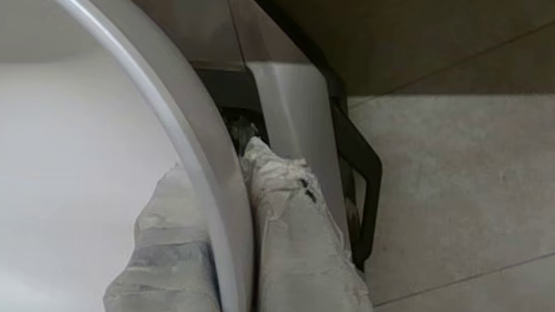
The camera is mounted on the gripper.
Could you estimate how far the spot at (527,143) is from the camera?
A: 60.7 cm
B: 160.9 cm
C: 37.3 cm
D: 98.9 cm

D

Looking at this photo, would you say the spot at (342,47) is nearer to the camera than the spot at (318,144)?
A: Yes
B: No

B

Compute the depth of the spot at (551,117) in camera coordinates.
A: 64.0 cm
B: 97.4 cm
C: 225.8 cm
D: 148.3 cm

B

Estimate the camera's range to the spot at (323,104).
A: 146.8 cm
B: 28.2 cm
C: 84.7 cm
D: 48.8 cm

C

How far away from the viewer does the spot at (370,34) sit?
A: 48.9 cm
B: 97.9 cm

B

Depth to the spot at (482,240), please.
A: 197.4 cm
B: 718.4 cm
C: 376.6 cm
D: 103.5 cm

D

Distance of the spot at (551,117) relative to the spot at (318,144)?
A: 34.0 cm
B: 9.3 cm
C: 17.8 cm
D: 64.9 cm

A

